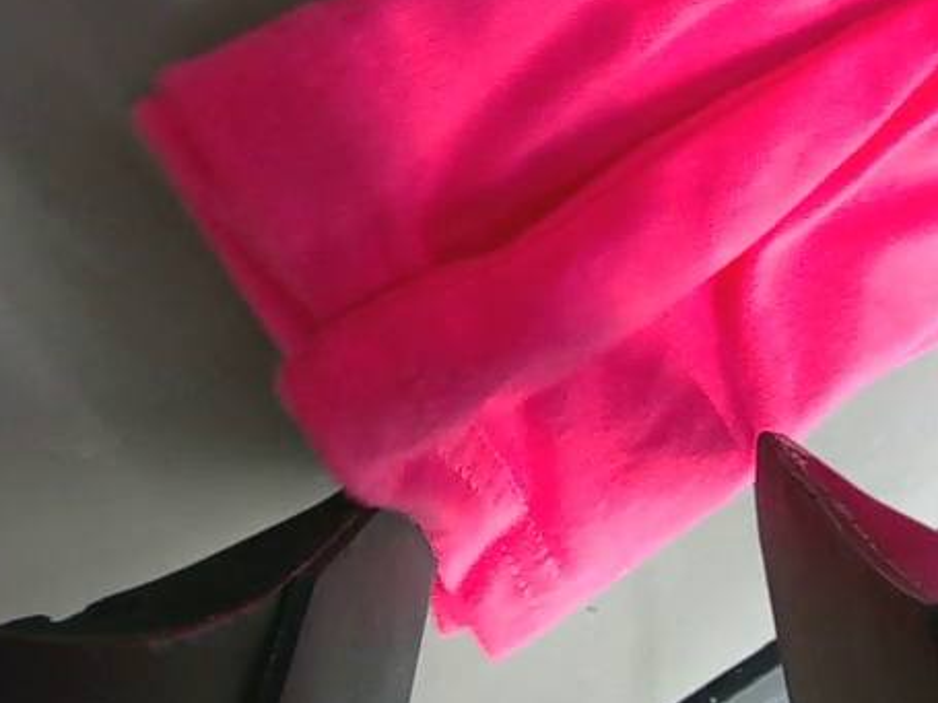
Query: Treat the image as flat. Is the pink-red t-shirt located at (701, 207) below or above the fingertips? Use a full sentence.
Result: The pink-red t-shirt located at (701, 207) appears above the fingertips in the image.
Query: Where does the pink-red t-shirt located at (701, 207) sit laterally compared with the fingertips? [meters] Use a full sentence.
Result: For the fingers to line up with the pink-red t-shirt located at (701, 207), the hand should shift 0.016 m right.
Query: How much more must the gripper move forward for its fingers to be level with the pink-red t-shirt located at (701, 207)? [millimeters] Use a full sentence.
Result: The pink-red t-shirt located at (701, 207) lies ahead of the gripper tips, along the gripper axis, by 14 mm.
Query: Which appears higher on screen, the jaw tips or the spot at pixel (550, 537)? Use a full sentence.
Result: In the image, the jaw tips appear higher than the spot at pixel (550, 537).
